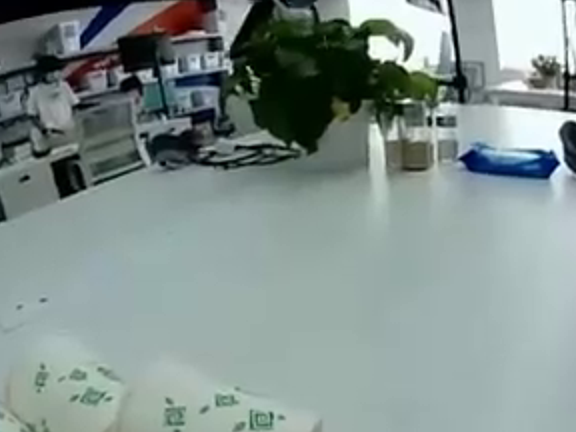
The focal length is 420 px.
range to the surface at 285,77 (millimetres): 677
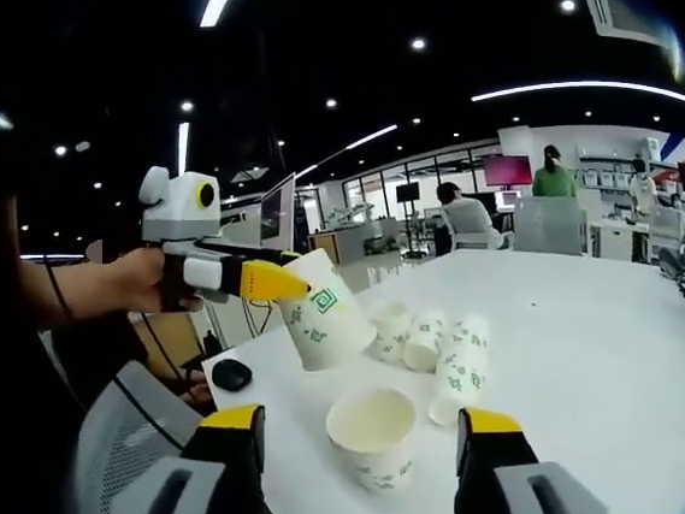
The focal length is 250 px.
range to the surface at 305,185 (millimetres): 5586
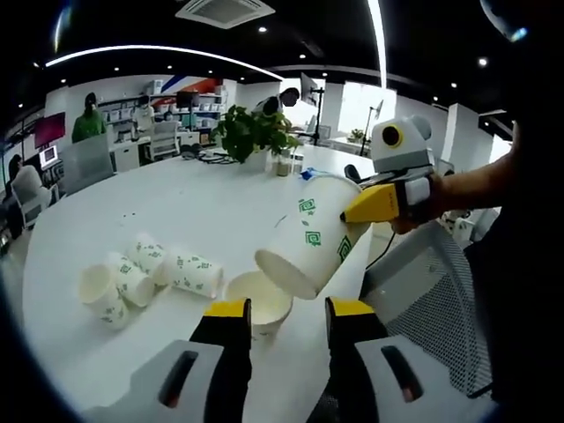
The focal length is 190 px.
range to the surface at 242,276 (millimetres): 194
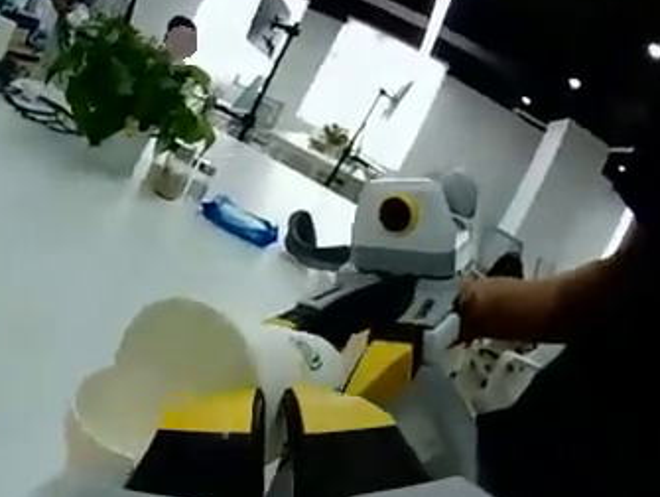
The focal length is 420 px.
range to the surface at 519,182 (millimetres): 5490
